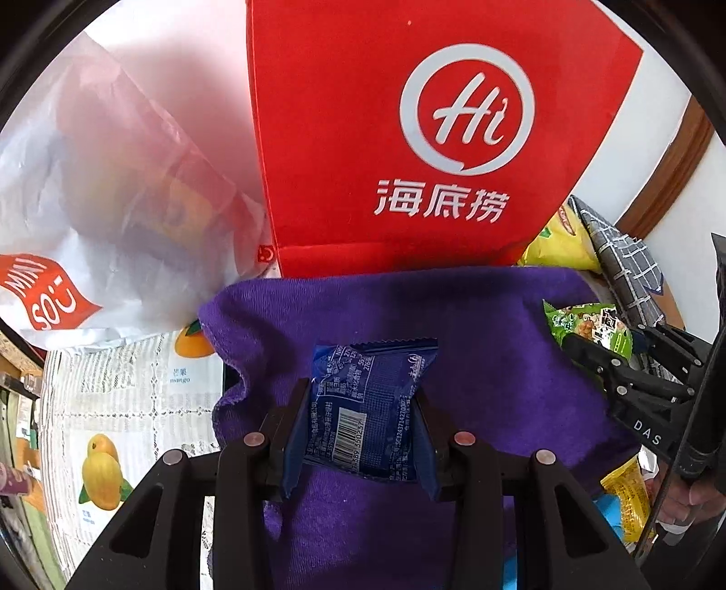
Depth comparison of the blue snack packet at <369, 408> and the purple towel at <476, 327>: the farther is the purple towel.
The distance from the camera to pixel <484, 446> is 7.0 centimetres.
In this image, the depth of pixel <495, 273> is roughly 21.0 centimetres.
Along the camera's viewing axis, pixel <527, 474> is 6.2 centimetres out.
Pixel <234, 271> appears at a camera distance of 19.2 centimetres.
